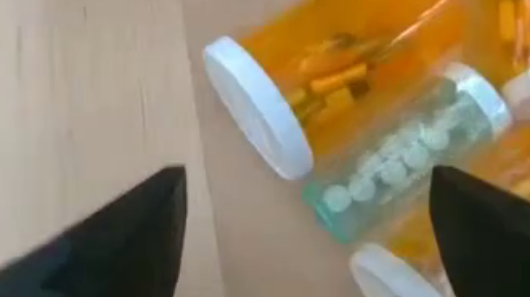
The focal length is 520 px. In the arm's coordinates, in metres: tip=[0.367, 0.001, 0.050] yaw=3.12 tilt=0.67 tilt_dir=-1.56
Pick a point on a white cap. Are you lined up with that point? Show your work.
White cap: at (403, 291)
Going straight down, the gripper lands at: (301, 221)
Gap right in the image ≈ 0.026 m
Gap up in the image ≈ -0.020 m
Image right, in the arm's axes = (cos(yaw), sin(yaw)) = (cos(3.12), sin(3.12)) = (-1.000, 0.022)
Image up, in the arm's axes = (-sin(yaw), cos(yaw)) = (-0.022, -1.000)
Move = gap right × image right + gap up × image up = 0.026 × (-1.000, 0.022) + (-0.020) × (-0.022, -1.000) = (-0.026, 0.021) m
Target = tip + move = (0.367, 0.001) + (-0.026, 0.021) = (0.341, 0.022) m
Length of the move = √((-0.026)² + 0.021²) = 0.033 m
Lined up (within 0.02 m)? 0.033 ≥ 0.02, so no
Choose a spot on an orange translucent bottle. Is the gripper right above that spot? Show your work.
Orange translucent bottle: at (322, 69)
Going straight down, the gripper lands at: (301, 221)
Gap right in the image ≈ 0.004 m
Gap up in the image ≈ 0.039 m
Image right, in the arm's axes = (cos(yaw), sin(yaw)) = (cos(3.12), sin(3.12)) = (-1.000, 0.022)
Image up, in the arm's axes = (-sin(yaw), cos(yaw)) = (-0.022, -1.000)
Move = gap right × image right + gap up × image up = 0.004 × (-1.000, 0.022) + 0.039 × (-0.022, -1.000) = (-0.005, -0.039) m
Target = tip + move = (0.367, 0.001) + (-0.005, -0.039) = (0.362, -0.038) m
Length of the move = √((-0.005)² + (-0.039)²) = 0.039 m
Lined up (within 0.02 m)? 0.039 ≥ 0.02, so no
